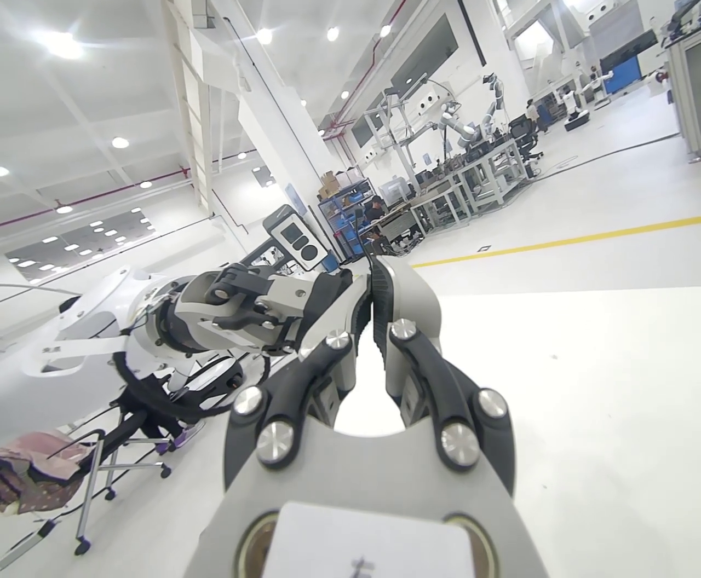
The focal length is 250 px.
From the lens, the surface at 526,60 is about 554.8 cm away.
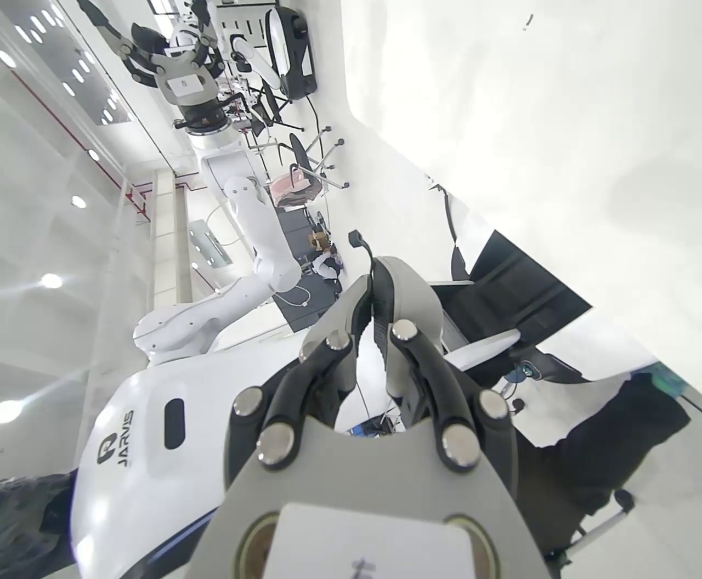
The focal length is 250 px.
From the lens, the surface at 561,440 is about 72.9 cm away.
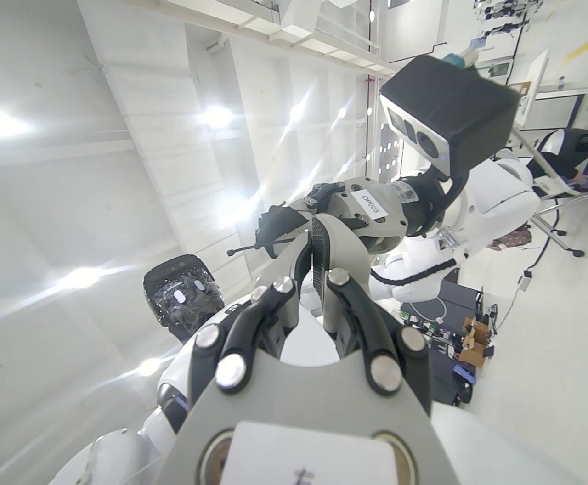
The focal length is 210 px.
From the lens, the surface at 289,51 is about 497.4 cm away.
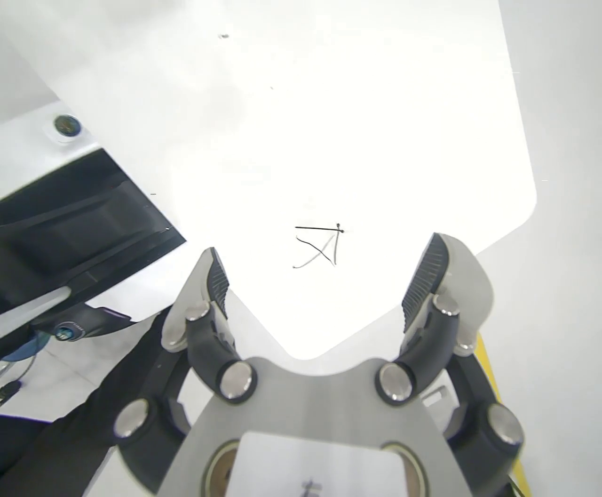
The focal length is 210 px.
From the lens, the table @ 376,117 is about 32.7 cm away.
